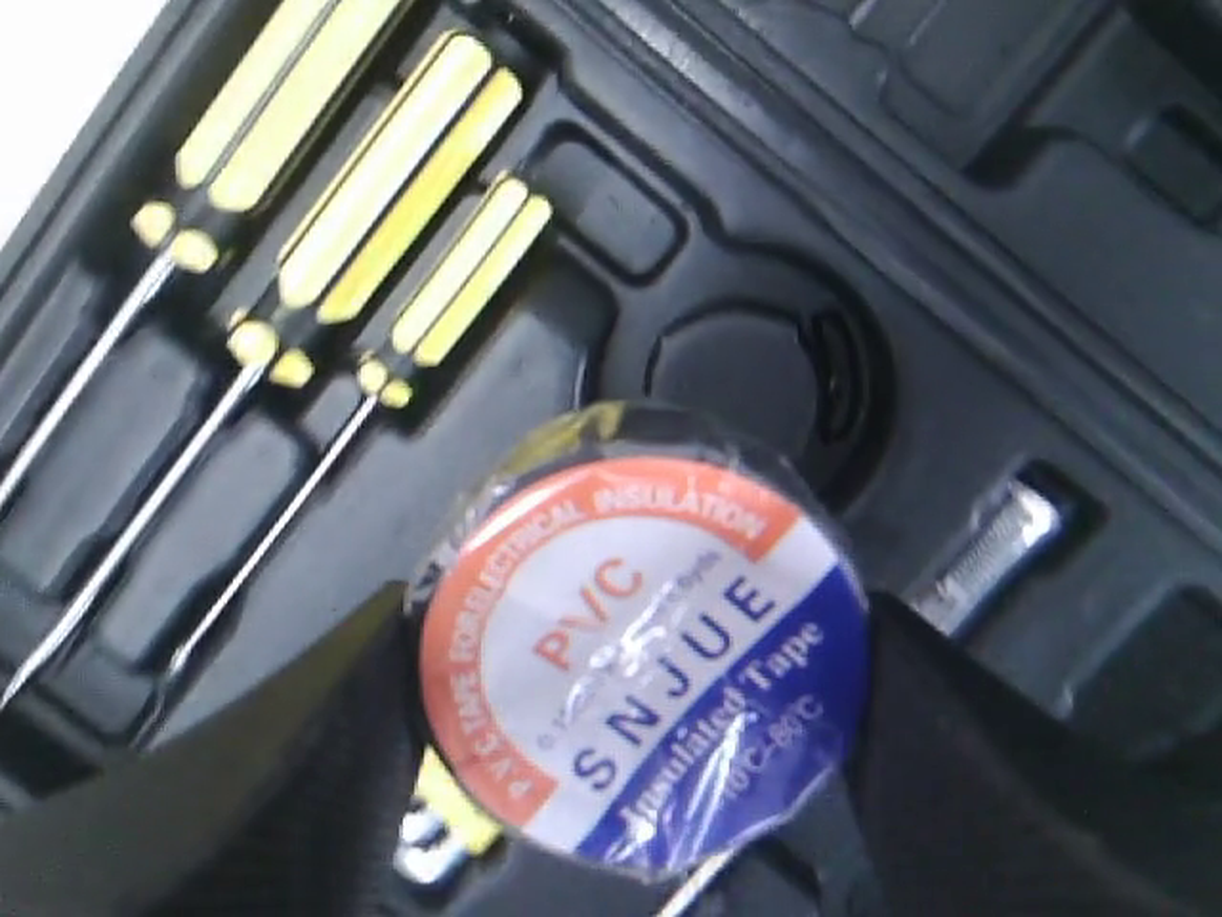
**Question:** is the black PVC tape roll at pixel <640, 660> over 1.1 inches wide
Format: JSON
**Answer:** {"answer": true}

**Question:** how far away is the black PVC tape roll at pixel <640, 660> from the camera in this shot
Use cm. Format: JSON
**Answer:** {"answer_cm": 10.7}

